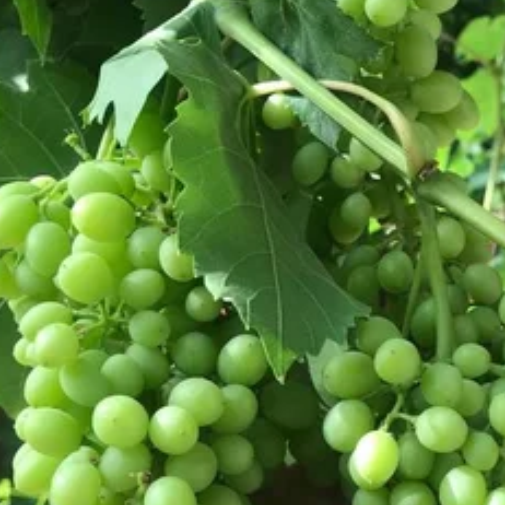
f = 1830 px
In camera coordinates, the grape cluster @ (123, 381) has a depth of 37.5 centimeters.
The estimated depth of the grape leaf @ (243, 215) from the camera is 37.2 centimeters.
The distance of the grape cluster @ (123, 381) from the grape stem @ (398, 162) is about 7.2 centimeters.
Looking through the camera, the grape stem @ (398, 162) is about 37.4 centimeters away.
